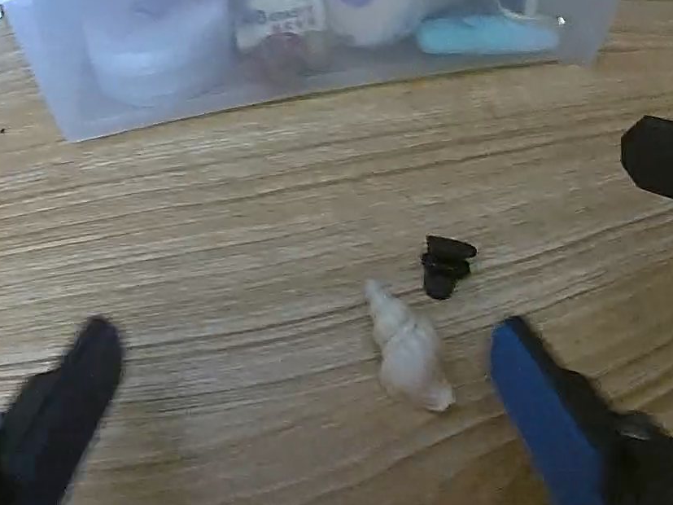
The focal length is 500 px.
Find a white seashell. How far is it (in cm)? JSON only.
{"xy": [411, 352], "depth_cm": 12.5}
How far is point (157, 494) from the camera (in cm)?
10.7
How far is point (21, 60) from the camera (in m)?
0.235
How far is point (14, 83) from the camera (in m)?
0.222
